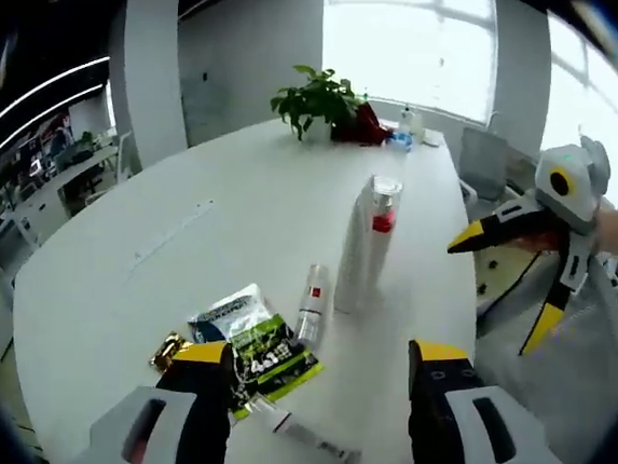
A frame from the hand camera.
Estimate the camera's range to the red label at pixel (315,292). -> 28.4 centimeters
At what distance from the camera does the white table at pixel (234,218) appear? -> 47.2 centimeters
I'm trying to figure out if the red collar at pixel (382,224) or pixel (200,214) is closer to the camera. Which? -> The red collar at pixel (382,224)
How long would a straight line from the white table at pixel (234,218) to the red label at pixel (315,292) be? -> 27.4 centimeters
